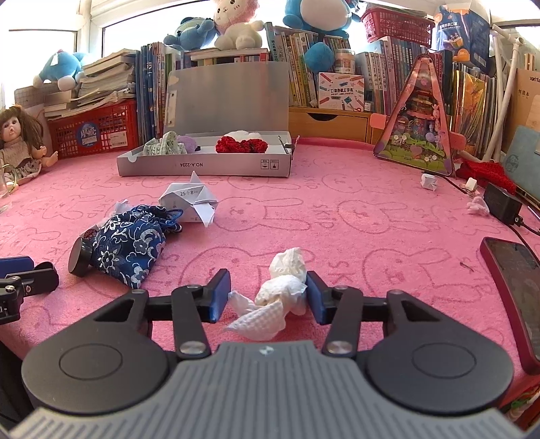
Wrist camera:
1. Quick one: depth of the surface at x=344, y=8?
About 51.0 centimetres.
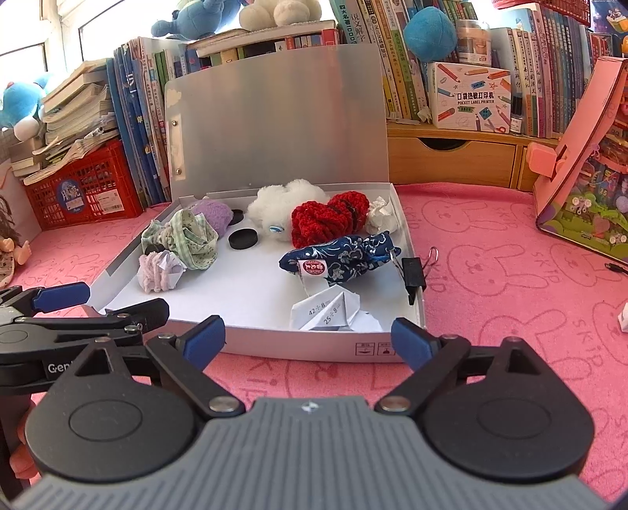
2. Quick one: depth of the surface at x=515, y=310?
About 20.1 centimetres.
